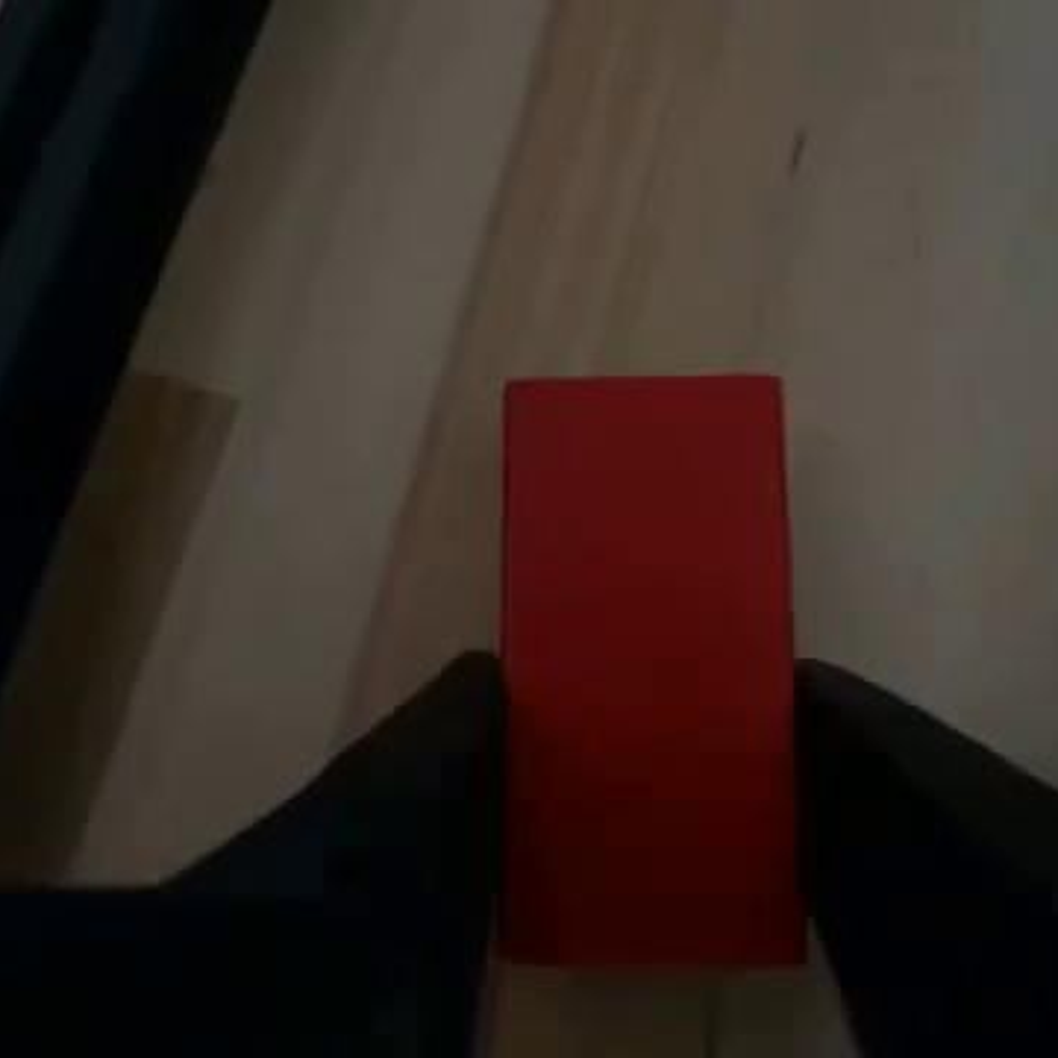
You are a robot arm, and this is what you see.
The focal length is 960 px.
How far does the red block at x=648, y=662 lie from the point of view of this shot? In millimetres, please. Roughly 93 mm.
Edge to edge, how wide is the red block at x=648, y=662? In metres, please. Roughly 0.028 m.
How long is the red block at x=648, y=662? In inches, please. Roughly 2.2 in.
